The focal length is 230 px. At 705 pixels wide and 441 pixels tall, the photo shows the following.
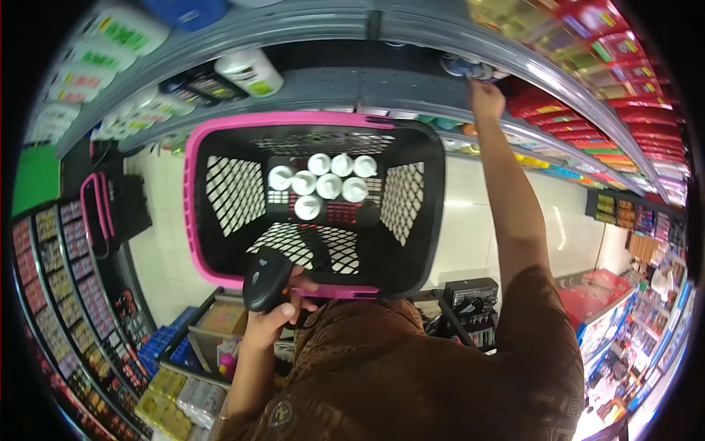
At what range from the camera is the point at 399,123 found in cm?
38.0

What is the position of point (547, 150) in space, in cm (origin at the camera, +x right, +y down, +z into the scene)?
(87.2, -37.9, 69.7)

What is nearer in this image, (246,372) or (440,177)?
(246,372)

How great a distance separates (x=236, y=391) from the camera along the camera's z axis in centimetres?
28.9

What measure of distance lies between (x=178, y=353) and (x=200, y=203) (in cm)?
111.8

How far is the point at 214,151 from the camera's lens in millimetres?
512

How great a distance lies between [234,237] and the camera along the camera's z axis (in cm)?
61.1

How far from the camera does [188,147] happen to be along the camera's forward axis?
0.36 metres

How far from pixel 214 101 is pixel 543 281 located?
0.74m

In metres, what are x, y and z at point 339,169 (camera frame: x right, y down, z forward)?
(-0.050, -0.184, 0.634)

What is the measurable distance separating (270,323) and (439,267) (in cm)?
154.3

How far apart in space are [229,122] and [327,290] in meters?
0.43

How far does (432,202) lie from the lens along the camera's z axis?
451 mm

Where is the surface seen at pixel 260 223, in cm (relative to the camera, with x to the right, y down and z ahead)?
(-35.4, -3.6, 78.0)

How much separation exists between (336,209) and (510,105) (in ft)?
2.37

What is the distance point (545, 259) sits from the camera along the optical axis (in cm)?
25.8

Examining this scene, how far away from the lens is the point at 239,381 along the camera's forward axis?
0.951ft

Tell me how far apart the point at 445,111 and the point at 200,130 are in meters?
0.61

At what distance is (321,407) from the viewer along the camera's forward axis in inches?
8.07
